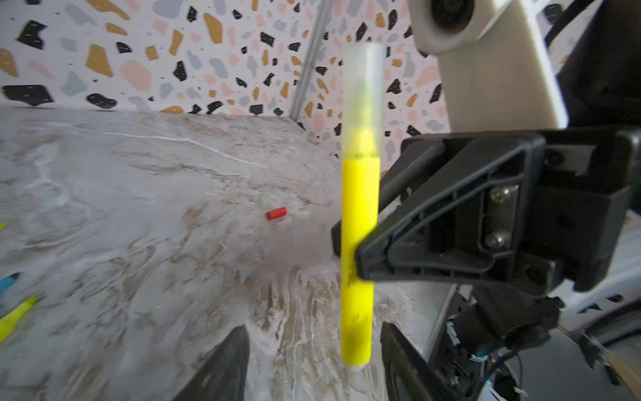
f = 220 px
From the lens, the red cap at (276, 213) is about 42 centimetres away.
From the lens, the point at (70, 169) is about 34 centimetres away.
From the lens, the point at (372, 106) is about 8 centimetres away.
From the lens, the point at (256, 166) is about 53 centimetres away.
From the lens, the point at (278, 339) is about 28 centimetres away.
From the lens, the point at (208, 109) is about 66 centimetres away.
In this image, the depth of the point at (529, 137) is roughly 9 centimetres.
